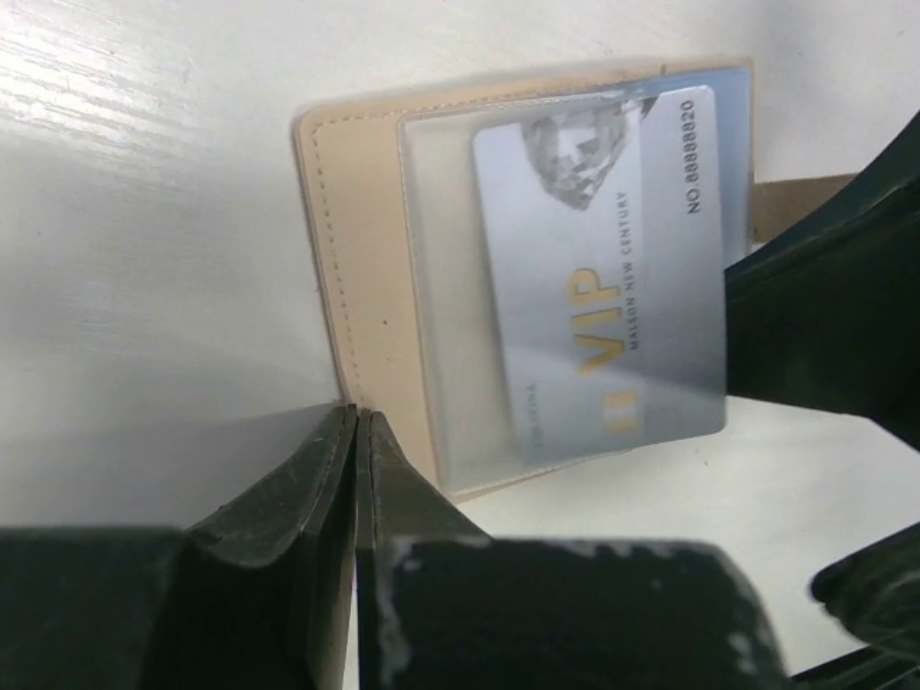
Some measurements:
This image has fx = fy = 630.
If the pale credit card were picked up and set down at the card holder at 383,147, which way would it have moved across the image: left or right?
Left
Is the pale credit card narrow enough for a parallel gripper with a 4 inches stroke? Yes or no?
Yes
